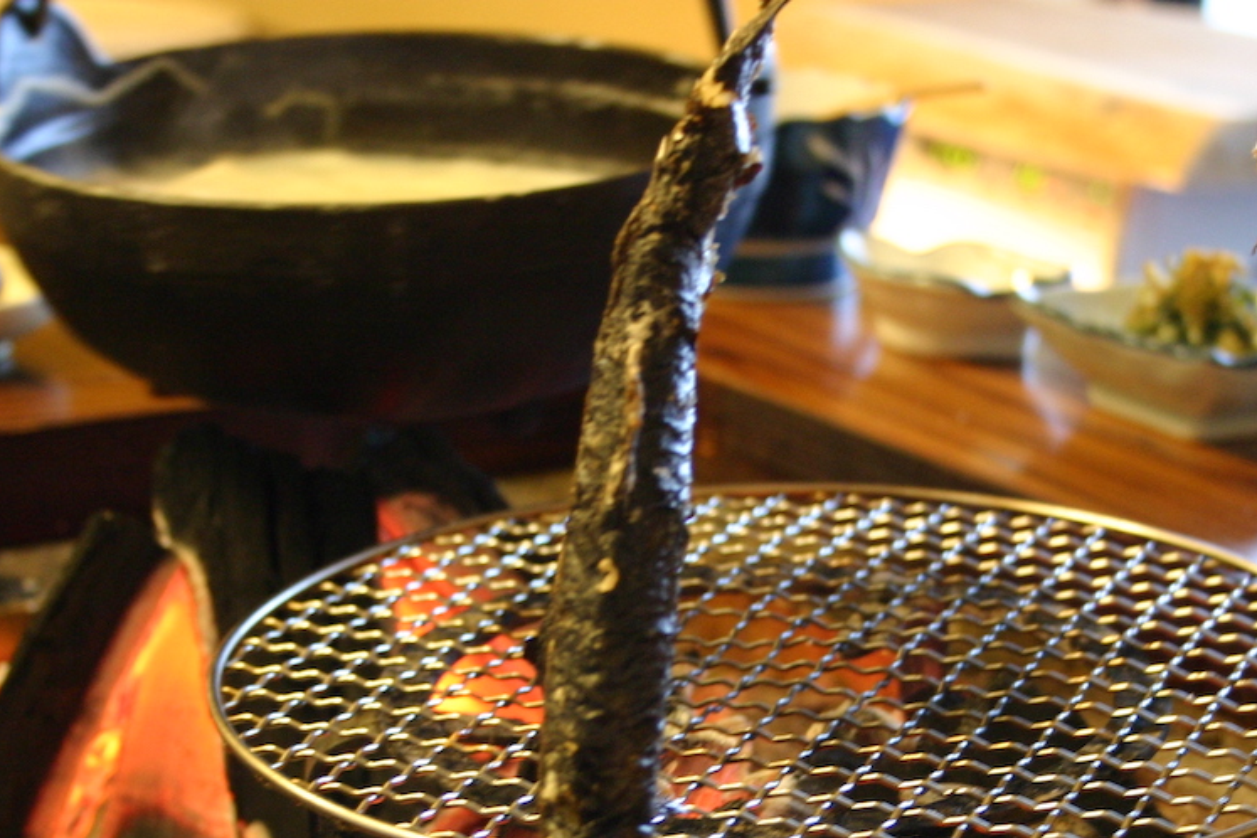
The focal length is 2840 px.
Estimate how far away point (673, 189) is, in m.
0.632
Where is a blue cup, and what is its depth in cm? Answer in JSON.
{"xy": [816, 190], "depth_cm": 125.6}
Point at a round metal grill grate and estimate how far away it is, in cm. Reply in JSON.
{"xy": [838, 699], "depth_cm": 83.9}
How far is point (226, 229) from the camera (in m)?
0.833
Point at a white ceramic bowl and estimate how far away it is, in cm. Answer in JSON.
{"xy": [1170, 371], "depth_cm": 104.8}
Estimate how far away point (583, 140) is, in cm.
101.1
